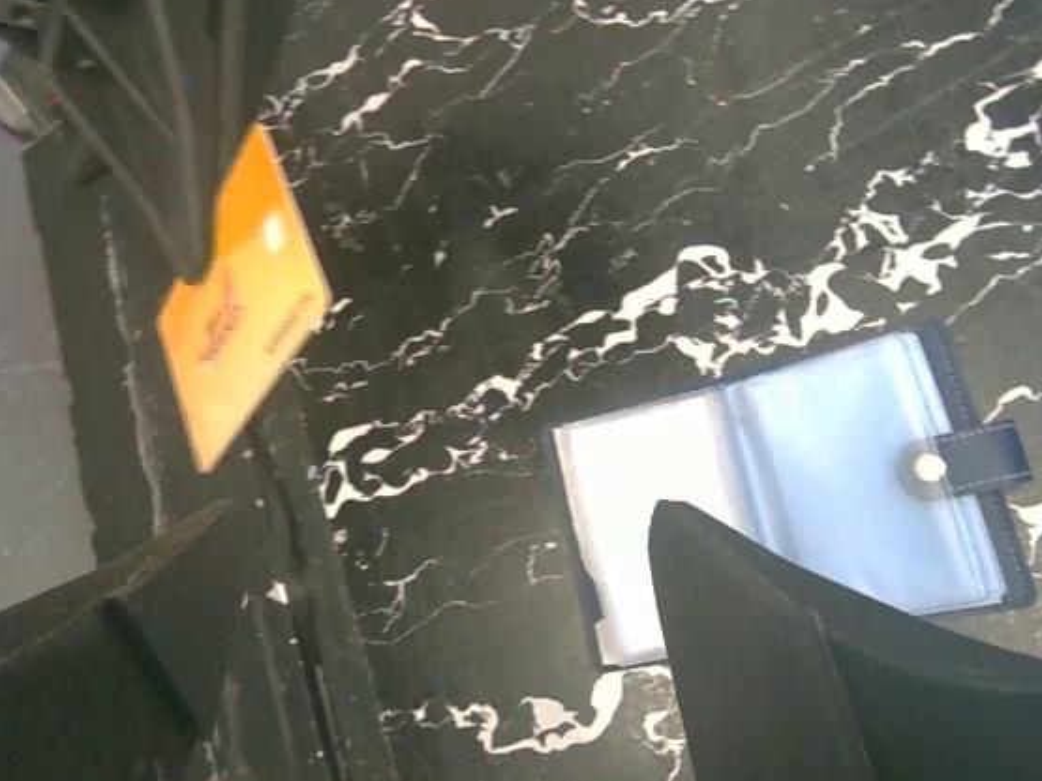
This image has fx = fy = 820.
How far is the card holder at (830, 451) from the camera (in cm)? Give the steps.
True size ≈ 15.8 cm
Opposite edges: (579, 553), (1024, 454)
Apparent size = sqrt((1024 - 579)^2 + (553 - 454)^2) = 456 px
Depth = focal length * true size / apparent size = 820 * 15.8 / 456 = 28.4 cm
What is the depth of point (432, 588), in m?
0.367
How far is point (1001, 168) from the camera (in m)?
0.293
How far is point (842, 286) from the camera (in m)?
0.311
